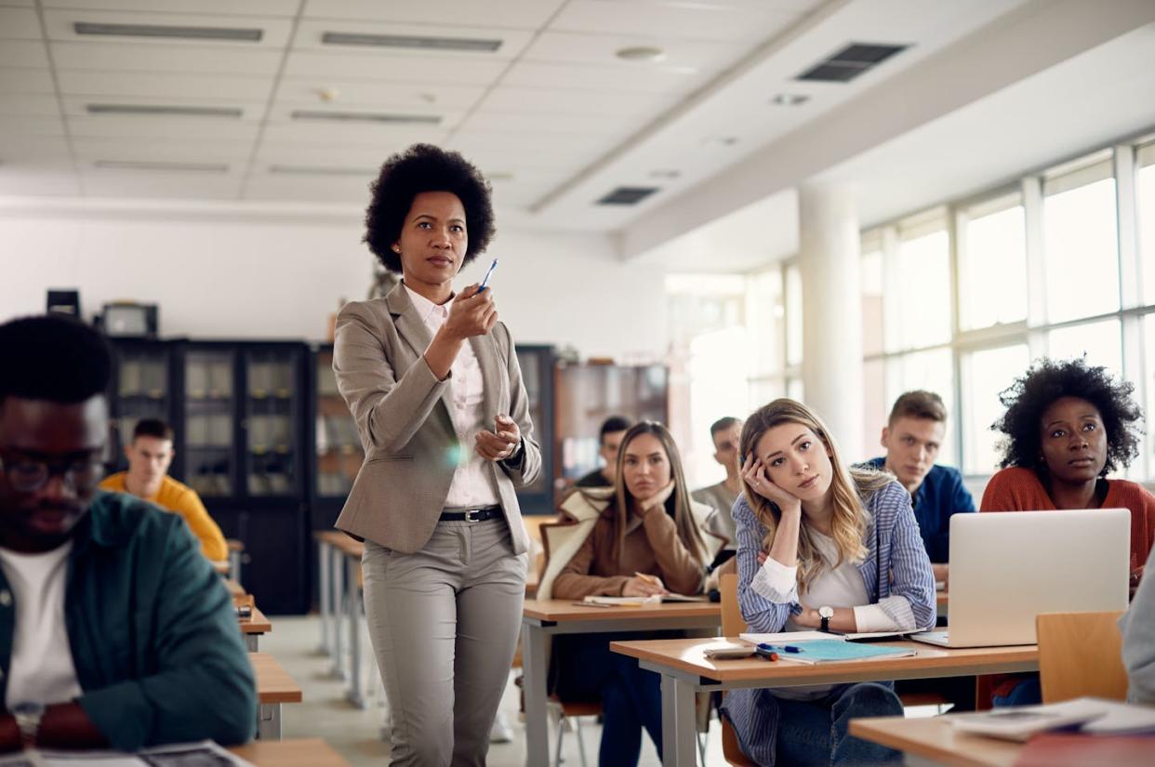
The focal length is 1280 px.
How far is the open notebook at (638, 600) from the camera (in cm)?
380.5
